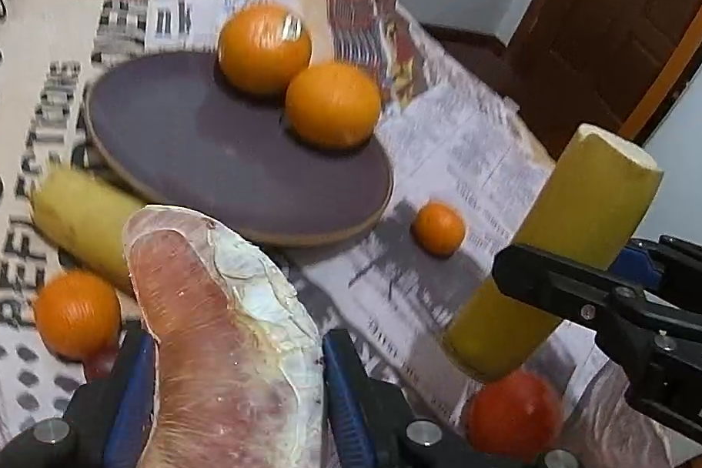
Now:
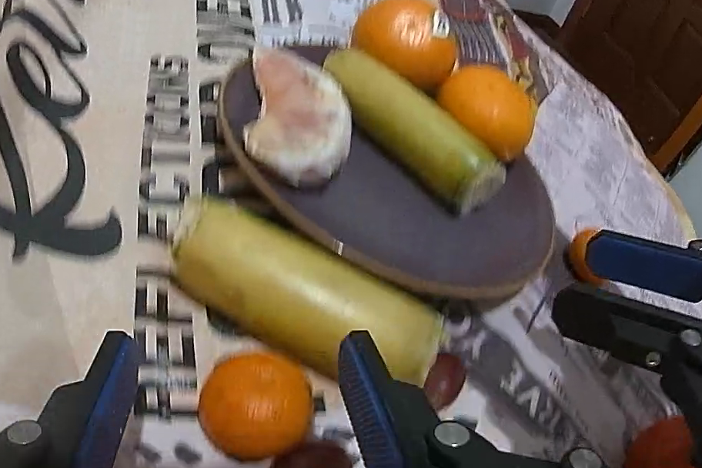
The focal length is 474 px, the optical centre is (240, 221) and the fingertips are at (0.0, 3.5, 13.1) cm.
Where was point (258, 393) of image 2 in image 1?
[74, 303]
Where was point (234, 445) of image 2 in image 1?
[53, 341]
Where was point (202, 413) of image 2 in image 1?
[35, 318]
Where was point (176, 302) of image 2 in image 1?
[37, 244]
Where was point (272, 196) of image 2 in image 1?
[116, 168]
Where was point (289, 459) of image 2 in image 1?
[96, 357]
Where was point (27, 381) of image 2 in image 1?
out of view
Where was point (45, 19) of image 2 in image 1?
out of view
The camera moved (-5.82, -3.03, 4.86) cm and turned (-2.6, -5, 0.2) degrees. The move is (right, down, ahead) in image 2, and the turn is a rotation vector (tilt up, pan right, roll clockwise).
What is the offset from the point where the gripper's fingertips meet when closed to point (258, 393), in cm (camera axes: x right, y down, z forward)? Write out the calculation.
Same point in image 1: (74, 303)
Lens distortion: too large to triangulate
Depth: about 14.1 cm
Right of the camera: about 0.5 cm
Down from the camera: about 5.4 cm
Offset = (right, down, depth) - fingertips = (0.5, 5.4, 14.1) - (0.0, 3.5, 13.1) = (0.5, 1.9, 1.0) cm
Would the fingertips close on that exact spot? no
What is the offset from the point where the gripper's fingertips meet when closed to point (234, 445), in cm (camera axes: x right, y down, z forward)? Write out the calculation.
Same point in image 1: (53, 341)
Lens distortion: too large to triangulate
Depth: about 13.8 cm
Right of the camera: about -0.2 cm
Down from the camera: about 7.1 cm
Offset = (right, down, depth) - fingertips = (-0.2, 7.1, 13.8) - (0.0, 3.5, 13.1) = (-0.2, 3.6, 0.7) cm
Would the fingertips close on that exact spot? no
